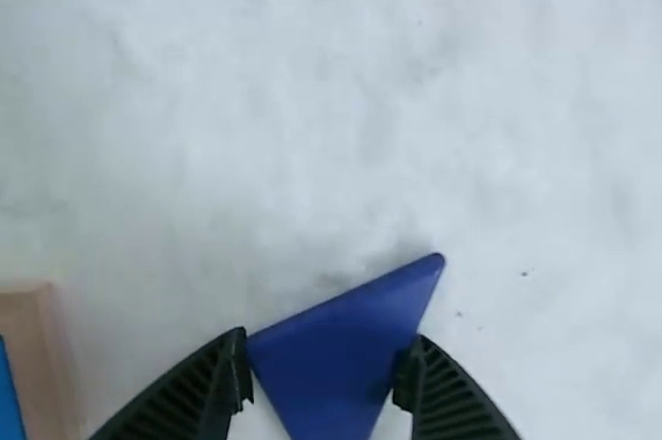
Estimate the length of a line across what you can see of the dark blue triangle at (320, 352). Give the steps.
Actual size ≈ 3.0 cm
Edge pixels: (266, 328), (392, 384)
Size in the image = √((392 − 266)² + (384 − 328)²) = 138 px
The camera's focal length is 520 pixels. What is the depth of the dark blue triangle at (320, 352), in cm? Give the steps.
Depth = focal length × actual size ÷ size in the image = 520 × 3.0 ÷ 138 = 11.3 cm
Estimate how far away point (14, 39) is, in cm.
10.3
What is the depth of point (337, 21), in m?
0.10
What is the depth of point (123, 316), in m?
0.12
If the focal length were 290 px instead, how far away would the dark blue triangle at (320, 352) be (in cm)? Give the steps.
Depth = focal length × actual size ÷ size in the image = 290 × 3.0 ÷ 138 = 6.3 cm
